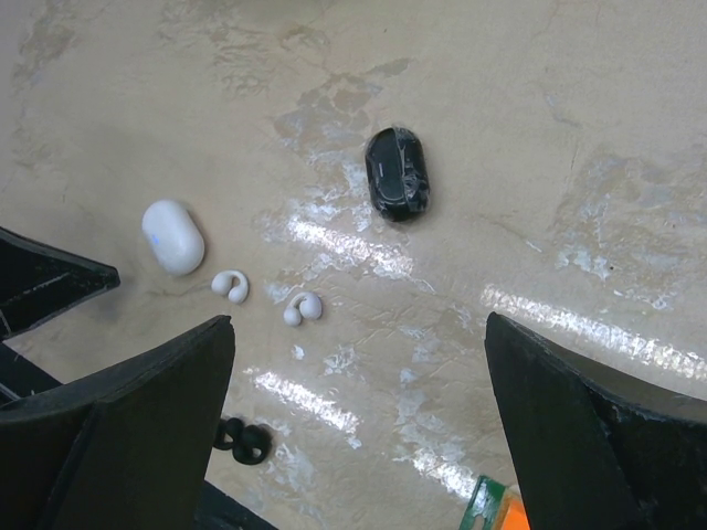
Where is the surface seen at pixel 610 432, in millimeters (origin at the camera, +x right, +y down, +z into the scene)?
(42, 27, 73)

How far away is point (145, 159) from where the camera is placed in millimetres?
389

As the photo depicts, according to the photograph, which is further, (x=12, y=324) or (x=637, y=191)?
(x=12, y=324)

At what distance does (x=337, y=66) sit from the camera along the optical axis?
343 millimetres

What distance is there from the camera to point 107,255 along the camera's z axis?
0.377m

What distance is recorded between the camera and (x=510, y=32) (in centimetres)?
30.2

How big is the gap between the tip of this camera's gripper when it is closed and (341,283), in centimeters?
15.2

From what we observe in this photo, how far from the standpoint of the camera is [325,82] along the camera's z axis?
1.126ft

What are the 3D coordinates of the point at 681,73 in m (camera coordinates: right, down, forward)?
(0.193, -0.120, 0.260)

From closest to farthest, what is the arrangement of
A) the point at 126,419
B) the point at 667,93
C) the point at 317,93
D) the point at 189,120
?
the point at 126,419 < the point at 667,93 < the point at 317,93 < the point at 189,120

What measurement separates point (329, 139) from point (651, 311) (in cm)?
23.9

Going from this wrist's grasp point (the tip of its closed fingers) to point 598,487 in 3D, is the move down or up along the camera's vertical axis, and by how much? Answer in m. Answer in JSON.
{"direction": "down", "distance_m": 0.021}

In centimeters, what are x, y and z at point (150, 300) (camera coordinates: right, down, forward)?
(-17.1, 2.4, 35.0)

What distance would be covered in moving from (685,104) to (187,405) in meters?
0.308

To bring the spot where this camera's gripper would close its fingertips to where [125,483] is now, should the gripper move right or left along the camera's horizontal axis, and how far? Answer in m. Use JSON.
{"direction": "left", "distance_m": 0.043}

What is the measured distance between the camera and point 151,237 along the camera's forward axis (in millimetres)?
335

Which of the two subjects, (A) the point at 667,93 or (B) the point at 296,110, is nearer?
(A) the point at 667,93

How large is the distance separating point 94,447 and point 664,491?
0.291 ft

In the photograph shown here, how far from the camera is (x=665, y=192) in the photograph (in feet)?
0.814

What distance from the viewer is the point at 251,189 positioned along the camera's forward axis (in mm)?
343

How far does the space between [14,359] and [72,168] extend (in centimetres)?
18.5

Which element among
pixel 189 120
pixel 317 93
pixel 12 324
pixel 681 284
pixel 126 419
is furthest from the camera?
pixel 189 120

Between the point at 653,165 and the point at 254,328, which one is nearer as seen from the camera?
the point at 653,165

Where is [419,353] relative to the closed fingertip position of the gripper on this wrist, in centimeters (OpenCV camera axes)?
(3.7, 3.4, 12.4)

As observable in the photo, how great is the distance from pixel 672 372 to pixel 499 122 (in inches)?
7.12

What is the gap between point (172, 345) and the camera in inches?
4.35

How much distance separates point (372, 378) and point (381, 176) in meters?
0.130
